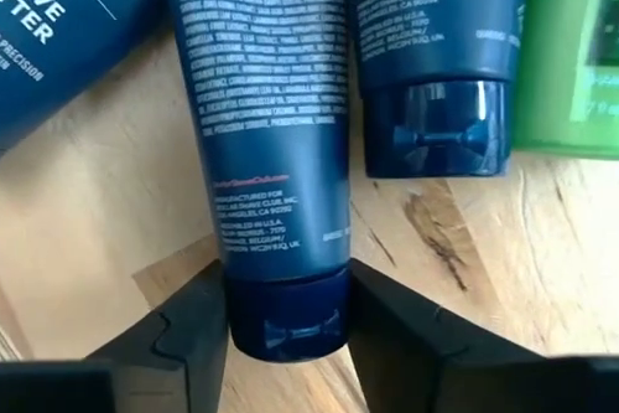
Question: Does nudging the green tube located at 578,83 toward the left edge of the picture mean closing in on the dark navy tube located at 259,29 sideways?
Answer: yes

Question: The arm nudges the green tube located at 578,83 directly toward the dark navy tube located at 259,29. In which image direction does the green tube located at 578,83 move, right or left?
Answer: left

